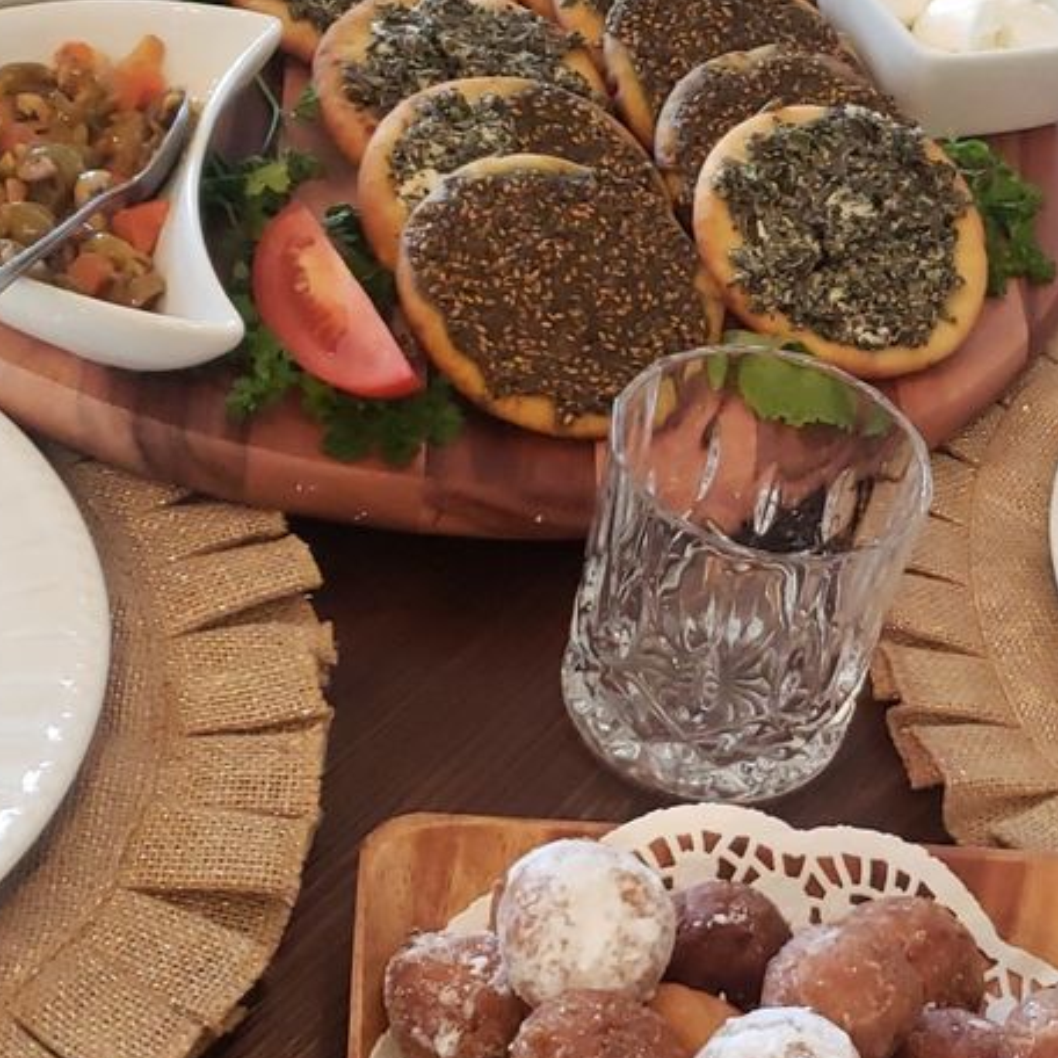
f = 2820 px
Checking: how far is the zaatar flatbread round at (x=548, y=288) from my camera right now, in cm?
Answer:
86.4 centimeters from the camera.
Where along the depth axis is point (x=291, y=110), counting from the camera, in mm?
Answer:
930 millimeters.
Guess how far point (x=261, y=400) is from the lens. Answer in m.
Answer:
Estimated at 0.829 meters.
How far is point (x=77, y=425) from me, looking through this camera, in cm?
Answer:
Depth: 82.6 centimeters.
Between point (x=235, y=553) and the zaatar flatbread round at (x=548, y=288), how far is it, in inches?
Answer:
Best guess: 5.0 inches.
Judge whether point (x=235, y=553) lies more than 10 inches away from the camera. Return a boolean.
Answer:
True
